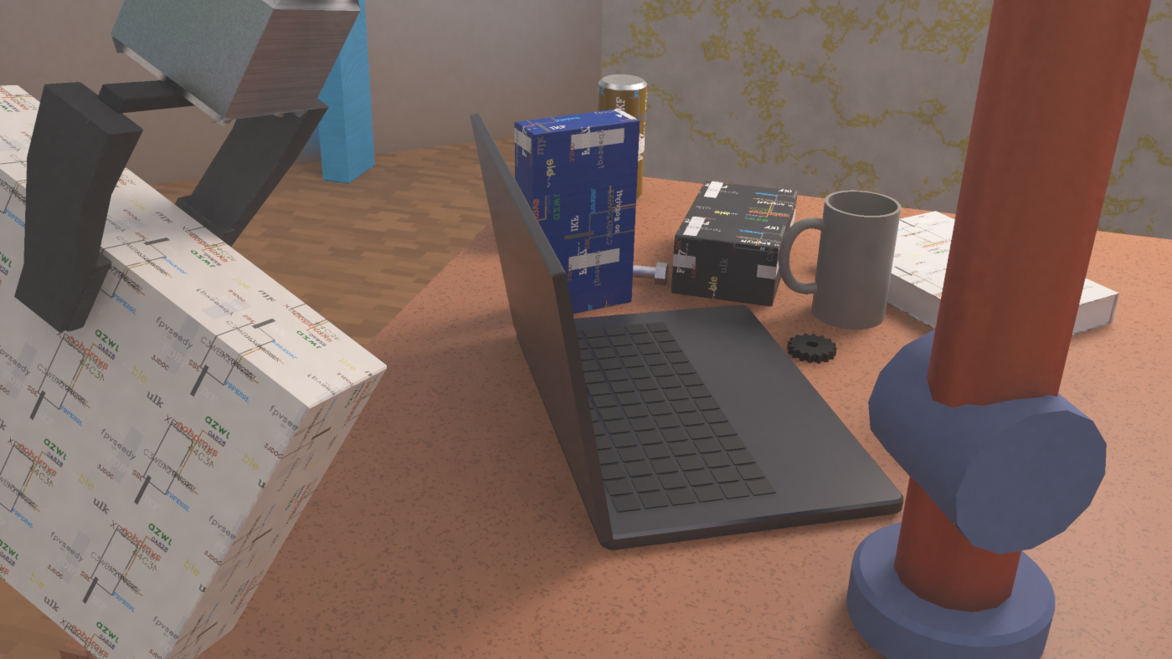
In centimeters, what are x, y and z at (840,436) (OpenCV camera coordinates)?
(18.7, 7.8, 86.6)

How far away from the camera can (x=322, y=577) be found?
727mm

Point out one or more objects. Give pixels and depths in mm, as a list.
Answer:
- laptop (674, 405): 898 mm
- mug (849, 258): 1022 mm

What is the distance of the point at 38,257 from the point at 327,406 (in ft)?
0.38

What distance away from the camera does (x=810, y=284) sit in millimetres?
1062

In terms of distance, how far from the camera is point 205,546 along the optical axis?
460 mm

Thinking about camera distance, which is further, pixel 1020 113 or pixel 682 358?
pixel 682 358

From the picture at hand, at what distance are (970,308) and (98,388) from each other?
405mm

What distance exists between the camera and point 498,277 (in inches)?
44.59

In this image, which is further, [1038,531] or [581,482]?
[581,482]

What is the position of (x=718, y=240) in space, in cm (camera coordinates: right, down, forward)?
(12.1, -8.1, 107.3)

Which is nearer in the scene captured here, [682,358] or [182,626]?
[182,626]

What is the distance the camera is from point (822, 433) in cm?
86.8

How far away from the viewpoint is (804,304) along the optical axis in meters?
1.09

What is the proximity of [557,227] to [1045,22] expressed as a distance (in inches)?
21.64

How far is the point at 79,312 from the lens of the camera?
440 mm

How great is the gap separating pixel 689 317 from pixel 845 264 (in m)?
0.14

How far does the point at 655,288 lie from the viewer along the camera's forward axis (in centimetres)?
111.7
